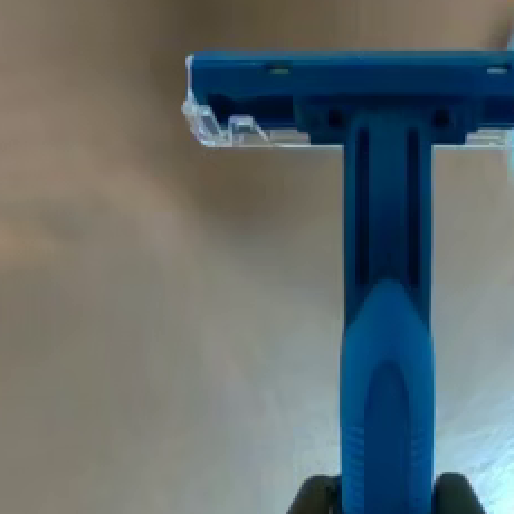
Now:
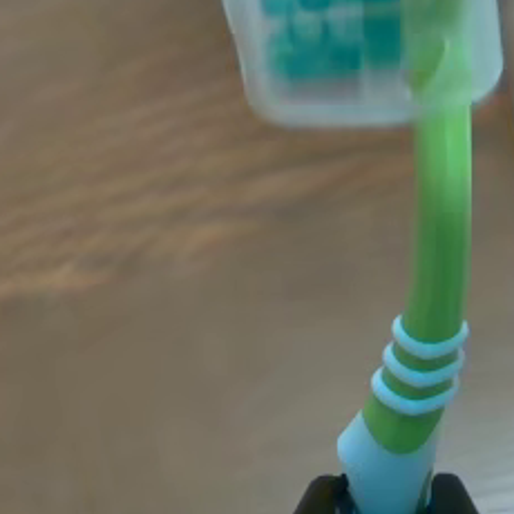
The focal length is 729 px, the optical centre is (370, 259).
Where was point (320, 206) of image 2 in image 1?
hidden
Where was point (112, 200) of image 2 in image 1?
[48, 107]
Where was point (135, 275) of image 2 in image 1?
[89, 228]
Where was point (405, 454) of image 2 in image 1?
moved
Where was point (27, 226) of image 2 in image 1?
out of view
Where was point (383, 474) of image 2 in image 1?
moved
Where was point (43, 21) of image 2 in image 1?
out of view
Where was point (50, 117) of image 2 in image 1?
out of view
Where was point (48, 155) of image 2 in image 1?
out of view
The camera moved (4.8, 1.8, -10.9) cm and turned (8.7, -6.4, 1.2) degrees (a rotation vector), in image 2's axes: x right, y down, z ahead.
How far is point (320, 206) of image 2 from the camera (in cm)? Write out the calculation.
Match in image 1: hidden, so can't triangulate
Estimated depth: about 32.2 cm
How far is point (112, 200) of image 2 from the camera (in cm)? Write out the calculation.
Match in image 1: (48, 107)
Lens distortion: small
Without the rotation = (48, 107) rotated by (-8.7, 6.4, -1.2) degrees = (144, 229)
Disparity in x = 144 - 112 = 32 px
Pixels from centre = 144 - 370 = -226 px
Depth = (focal length * move right - pixels from centre * move ahead) / disparity = (729 * 4.8 - (-226) * (-10.9)) / 32 = (3499.2 - 2463.4) / 32 = 1035.8 / 32 = 32.4 cm
